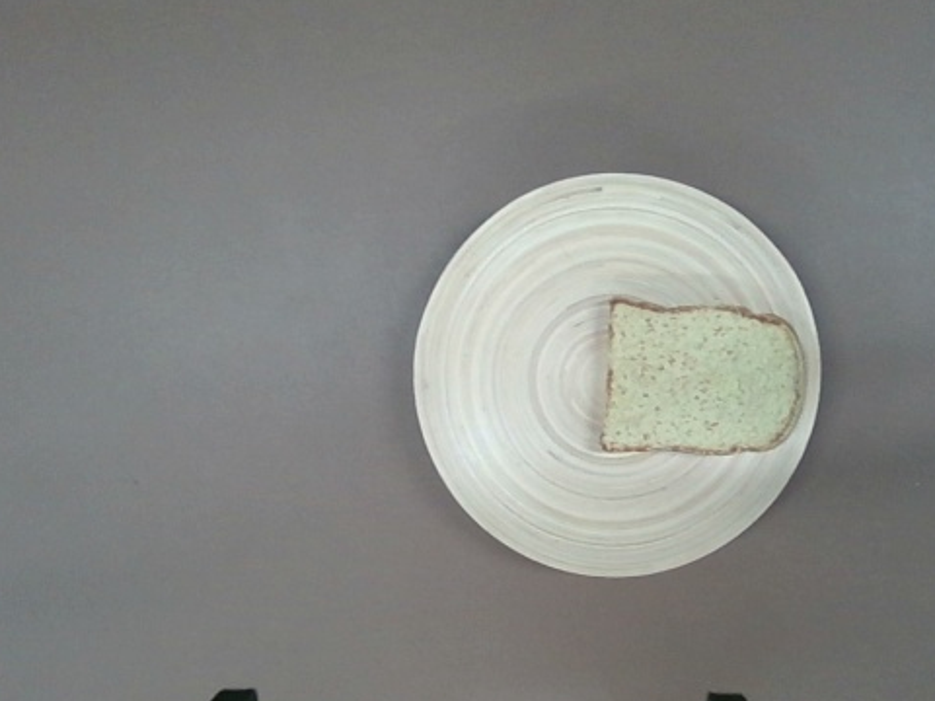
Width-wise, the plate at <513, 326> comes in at 31.1 centimeters.
